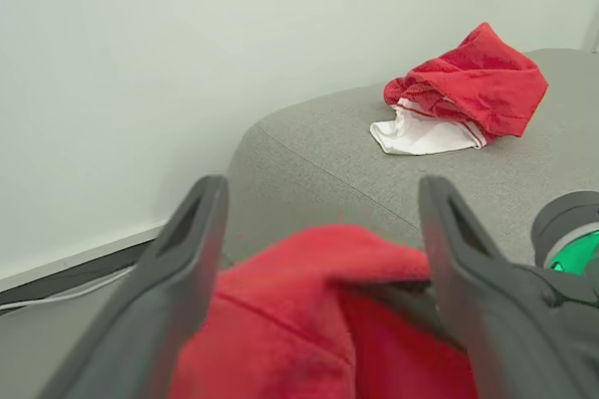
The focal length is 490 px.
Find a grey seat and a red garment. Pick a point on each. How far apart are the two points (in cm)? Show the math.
Grey seat: at (313, 173), depth ≈ 54.3 cm
Red garment: at (478, 85), depth ≈ 52.0 cm
Difference in the image plane ≈ 19.8 cm
Depth difference = 54.3 - 52.0 = 2.3 cm
Straight-line distance = √(difference in the image plane² + depth difference²) = √(19.8² + 2.3²) = 19.9 cm
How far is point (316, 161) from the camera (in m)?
0.549
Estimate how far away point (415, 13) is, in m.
0.966
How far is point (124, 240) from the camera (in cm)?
73.8
